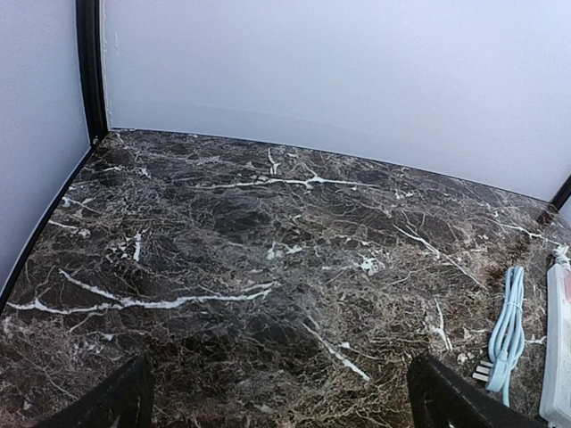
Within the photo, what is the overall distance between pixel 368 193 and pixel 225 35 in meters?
0.331

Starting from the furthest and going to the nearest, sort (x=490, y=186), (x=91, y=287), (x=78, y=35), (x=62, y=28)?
(x=490, y=186) → (x=78, y=35) → (x=62, y=28) → (x=91, y=287)

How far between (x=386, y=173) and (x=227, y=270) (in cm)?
34.4

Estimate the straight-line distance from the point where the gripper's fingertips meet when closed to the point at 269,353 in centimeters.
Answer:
17.6

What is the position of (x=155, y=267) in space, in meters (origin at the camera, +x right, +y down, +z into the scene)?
(-0.126, 0.055, 0.296)

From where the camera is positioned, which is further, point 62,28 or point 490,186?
point 490,186

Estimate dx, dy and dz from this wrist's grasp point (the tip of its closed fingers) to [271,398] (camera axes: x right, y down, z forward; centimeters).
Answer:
(-0.8, 9.9, 13.2)

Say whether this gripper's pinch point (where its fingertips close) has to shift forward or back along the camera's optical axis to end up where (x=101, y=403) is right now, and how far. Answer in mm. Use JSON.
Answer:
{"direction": "back", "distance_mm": 34}

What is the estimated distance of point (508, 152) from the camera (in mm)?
555

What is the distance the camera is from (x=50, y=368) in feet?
0.631

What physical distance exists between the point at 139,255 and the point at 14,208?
0.193 m

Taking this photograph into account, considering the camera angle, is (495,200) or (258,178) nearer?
(258,178)

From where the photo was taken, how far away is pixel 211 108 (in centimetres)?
49.2

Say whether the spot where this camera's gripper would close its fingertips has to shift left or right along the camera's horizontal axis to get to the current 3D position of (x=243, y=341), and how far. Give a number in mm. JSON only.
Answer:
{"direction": "left", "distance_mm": 34}

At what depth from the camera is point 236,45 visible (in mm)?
421

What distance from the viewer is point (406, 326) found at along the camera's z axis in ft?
0.972

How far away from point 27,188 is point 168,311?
0.268 m

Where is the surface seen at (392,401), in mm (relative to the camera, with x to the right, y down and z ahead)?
(105, 172, 233)

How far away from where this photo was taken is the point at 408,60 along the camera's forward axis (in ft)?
1.430

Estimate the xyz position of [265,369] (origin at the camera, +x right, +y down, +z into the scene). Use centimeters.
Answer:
(-1.1, 13.4, 24.3)

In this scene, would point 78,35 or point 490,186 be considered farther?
point 490,186

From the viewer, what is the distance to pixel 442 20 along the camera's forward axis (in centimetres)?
38.3

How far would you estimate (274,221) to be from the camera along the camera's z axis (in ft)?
1.235

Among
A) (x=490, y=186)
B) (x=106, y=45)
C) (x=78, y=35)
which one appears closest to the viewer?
(x=78, y=35)

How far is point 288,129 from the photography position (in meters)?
0.524

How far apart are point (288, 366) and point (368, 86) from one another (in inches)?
17.29

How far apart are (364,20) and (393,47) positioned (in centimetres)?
6.7
